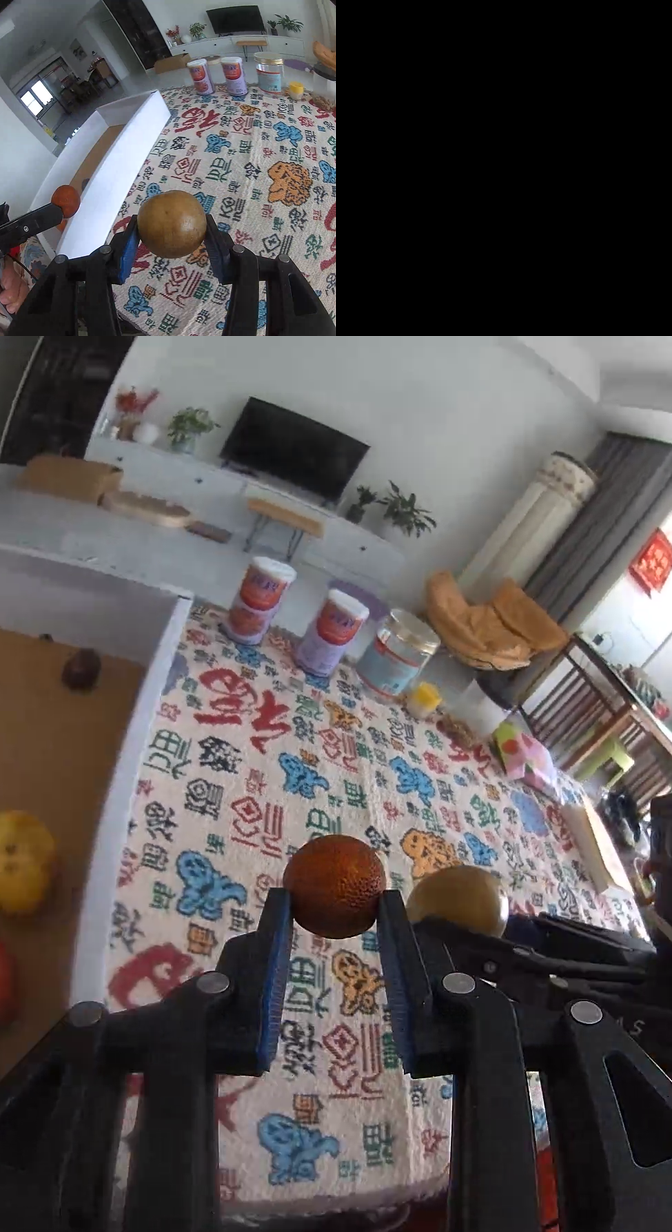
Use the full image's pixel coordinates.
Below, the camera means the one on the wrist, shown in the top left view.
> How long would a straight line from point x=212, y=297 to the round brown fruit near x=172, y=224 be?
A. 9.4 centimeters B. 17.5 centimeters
B
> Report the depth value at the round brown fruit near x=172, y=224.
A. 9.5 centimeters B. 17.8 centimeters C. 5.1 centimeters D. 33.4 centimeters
A
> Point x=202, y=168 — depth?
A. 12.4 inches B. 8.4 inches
A
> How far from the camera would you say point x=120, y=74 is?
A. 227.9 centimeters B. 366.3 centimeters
B
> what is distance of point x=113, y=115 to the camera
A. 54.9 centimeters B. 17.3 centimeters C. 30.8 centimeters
A
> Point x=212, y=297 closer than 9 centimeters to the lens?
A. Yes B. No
B
